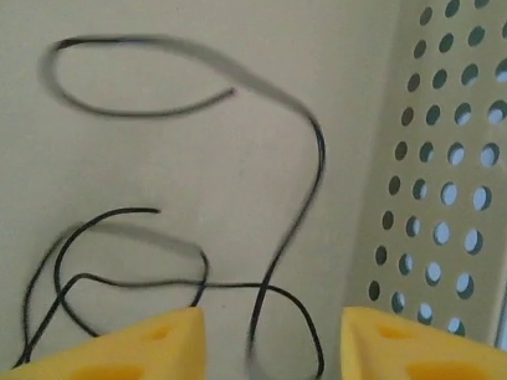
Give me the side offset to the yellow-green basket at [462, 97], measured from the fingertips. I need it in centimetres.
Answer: Right by 7.1 centimetres.
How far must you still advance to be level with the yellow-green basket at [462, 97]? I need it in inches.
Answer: 4.0 inches.
